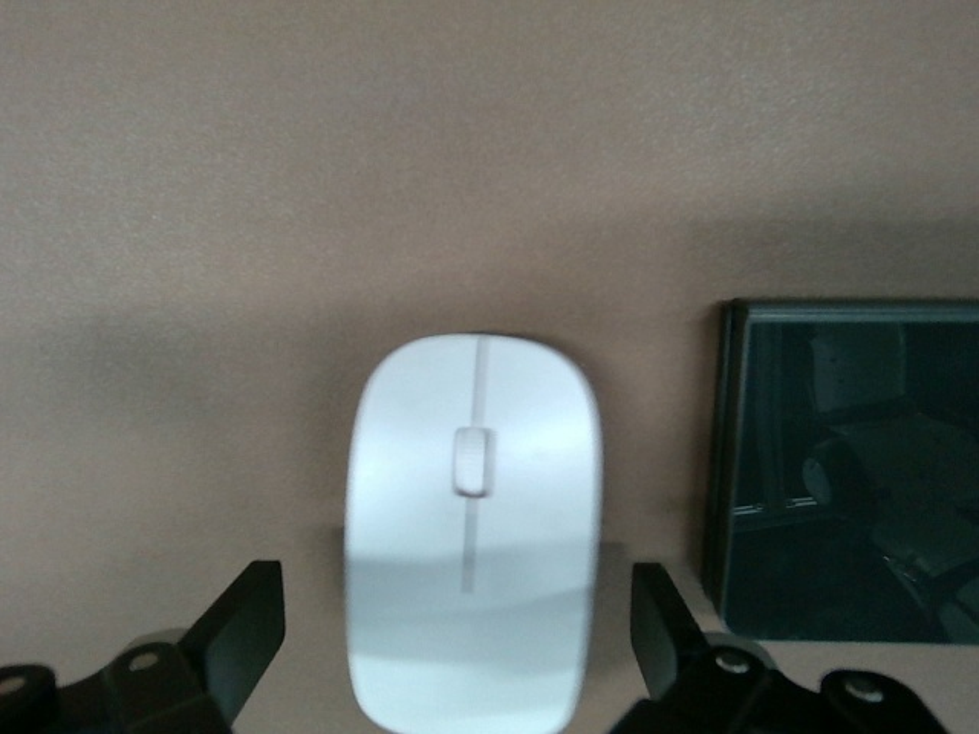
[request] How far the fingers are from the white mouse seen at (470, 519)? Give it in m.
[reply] 0.050
